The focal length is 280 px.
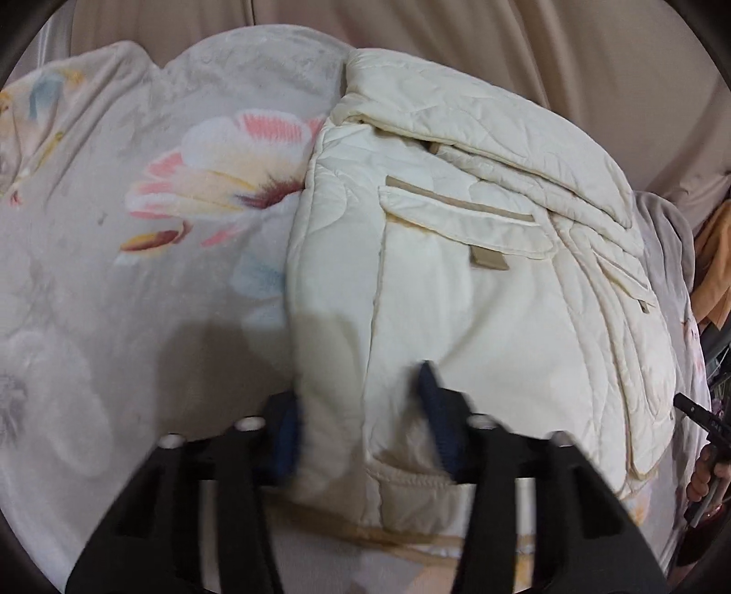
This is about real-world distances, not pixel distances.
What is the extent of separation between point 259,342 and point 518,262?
0.167 metres

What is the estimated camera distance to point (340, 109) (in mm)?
224

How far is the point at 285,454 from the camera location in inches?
2.79

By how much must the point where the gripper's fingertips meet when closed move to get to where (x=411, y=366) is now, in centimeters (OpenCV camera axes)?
(2.2, -0.3, -0.6)

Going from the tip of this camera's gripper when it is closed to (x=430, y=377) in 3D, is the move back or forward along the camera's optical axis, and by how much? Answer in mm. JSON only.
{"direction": "back", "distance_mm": 23}

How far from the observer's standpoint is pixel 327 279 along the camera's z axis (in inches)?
5.02

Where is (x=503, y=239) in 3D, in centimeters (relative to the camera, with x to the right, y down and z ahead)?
(9.6, -4.0, 17.3)

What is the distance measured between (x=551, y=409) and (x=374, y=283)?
121 millimetres

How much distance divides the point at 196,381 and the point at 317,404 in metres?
0.063

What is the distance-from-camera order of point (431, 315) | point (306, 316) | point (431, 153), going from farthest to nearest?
point (431, 153), point (431, 315), point (306, 316)

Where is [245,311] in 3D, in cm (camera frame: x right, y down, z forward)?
(-6.3, 0.7, 14.2)

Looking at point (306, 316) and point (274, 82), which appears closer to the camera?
point (306, 316)

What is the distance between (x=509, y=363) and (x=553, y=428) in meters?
0.048

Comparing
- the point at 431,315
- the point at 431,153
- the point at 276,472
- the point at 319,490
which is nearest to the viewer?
the point at 276,472

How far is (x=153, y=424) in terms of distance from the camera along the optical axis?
3.77 inches

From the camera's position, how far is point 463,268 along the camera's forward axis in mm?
159

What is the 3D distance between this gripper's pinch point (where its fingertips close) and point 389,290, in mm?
42

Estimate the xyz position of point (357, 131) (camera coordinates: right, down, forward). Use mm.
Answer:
(-5, -143, 211)

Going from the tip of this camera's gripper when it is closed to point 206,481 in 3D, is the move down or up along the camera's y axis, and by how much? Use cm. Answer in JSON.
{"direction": "down", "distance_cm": 1.9}

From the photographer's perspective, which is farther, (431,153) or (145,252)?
(431,153)

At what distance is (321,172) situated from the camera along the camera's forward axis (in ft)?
0.573

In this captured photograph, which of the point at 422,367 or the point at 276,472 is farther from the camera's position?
the point at 422,367

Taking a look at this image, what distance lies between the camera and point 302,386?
106 millimetres

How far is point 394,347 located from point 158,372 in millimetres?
119

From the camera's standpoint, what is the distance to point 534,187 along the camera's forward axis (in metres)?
0.241

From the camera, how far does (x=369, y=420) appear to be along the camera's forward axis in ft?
0.368
